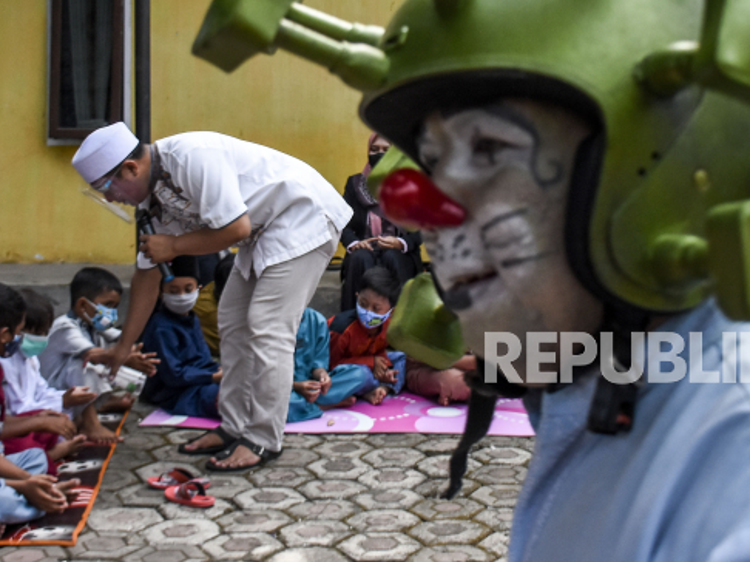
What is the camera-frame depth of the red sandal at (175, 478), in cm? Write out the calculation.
Opposite edges: (146, 480), (198, 476)
Real size across the view ≈ 22.8 cm
Size in the image = √((198 - 146)² + (480 - 476)²) = 52 px
Focal length ≈ 1010 px
Distance = focal length · real size / size in the image = 1010 · 22.8 / 52 = 442.8 cm
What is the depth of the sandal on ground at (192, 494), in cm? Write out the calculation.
Opposite edges: (164, 496), (212, 496)
Real size across the view ≈ 20.0 cm
Size in the image = 212 - 164 = 48 px
Distance = focal length · real size / size in the image = 1010 · 20.0 / 48 = 420.8 cm
